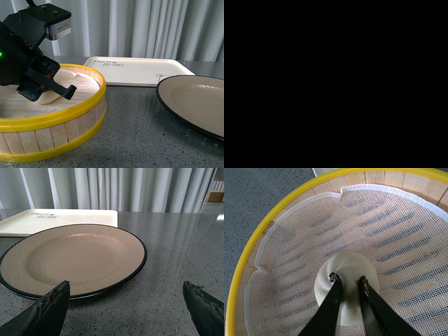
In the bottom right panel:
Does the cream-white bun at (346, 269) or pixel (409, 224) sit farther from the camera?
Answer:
pixel (409, 224)
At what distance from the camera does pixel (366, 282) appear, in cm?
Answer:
8.9 cm or so.
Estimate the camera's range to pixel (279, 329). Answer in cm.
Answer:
Close to 14.0 cm.
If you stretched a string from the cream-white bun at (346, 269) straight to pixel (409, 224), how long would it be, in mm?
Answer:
83 mm or so.
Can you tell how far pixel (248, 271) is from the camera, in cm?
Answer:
Around 14.0 cm.
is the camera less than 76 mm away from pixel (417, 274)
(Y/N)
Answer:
N
